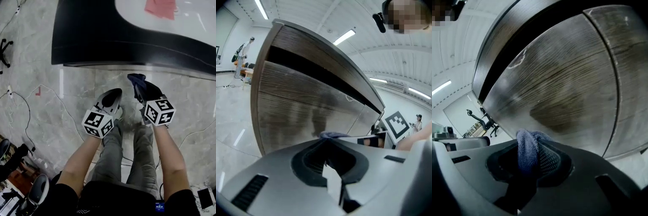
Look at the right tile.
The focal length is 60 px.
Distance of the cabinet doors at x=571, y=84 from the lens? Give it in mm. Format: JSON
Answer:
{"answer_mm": 86}
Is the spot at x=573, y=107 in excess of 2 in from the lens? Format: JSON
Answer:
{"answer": true}
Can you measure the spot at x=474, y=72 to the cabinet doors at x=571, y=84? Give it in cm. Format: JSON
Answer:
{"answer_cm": 25.1}
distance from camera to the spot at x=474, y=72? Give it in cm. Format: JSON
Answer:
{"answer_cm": 11.5}
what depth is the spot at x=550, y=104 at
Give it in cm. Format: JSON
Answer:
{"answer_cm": 11.5}
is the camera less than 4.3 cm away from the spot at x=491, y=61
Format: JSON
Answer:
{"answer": false}
